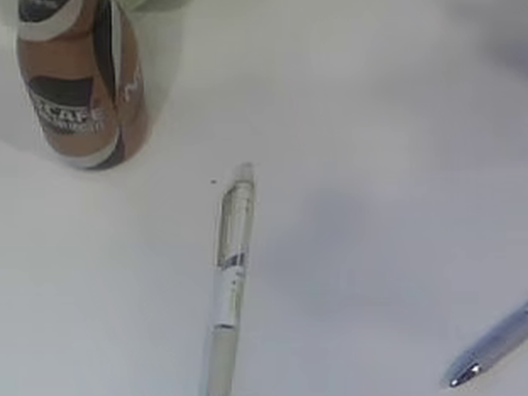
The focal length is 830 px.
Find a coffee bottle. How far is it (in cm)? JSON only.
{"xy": [77, 38], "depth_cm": 35.7}
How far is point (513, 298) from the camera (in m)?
0.427
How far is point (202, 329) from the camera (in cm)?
42.7
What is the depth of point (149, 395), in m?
0.418
